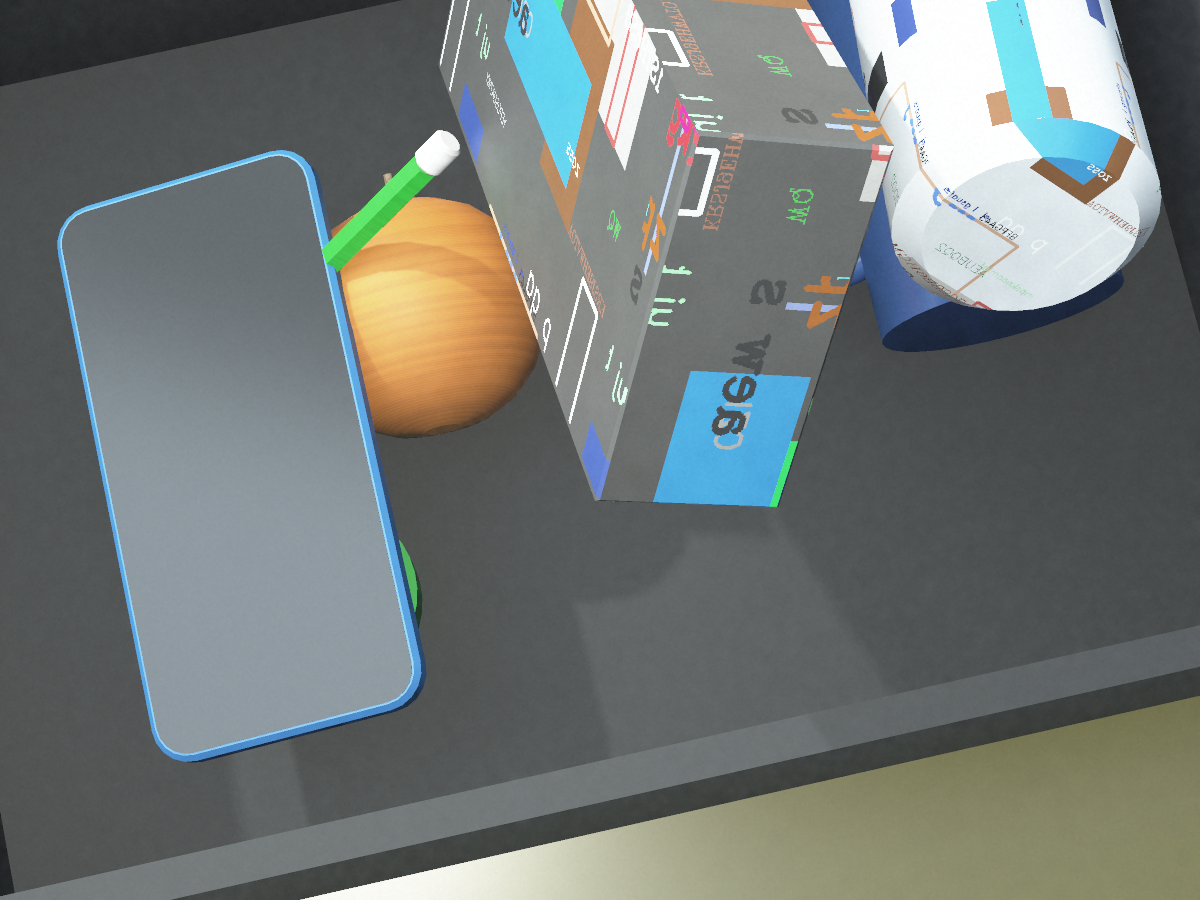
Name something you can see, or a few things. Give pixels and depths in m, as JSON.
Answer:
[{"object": "box", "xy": [672, 222], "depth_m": 0.525}]

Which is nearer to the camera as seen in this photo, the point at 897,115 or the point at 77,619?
the point at 897,115

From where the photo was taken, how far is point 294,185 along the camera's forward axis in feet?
2.306

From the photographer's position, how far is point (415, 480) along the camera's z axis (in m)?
0.757

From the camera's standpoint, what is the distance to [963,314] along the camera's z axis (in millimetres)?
721

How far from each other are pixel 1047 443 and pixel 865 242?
8.3 cm

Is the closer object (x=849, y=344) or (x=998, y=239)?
(x=998, y=239)

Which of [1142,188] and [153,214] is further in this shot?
[153,214]

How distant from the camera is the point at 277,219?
702mm

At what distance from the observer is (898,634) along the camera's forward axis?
0.747 m

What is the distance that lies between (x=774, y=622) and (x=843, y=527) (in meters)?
0.034

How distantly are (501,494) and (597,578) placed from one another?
0.120 feet

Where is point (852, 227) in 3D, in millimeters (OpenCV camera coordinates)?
(51, -45, 535)

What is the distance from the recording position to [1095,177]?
58.7 centimetres

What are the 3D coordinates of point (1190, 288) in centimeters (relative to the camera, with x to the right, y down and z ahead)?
(17.0, -4.6, 76.3)

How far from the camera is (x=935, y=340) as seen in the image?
746 millimetres

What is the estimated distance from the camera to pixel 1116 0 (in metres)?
0.774

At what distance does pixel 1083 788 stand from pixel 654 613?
129 millimetres
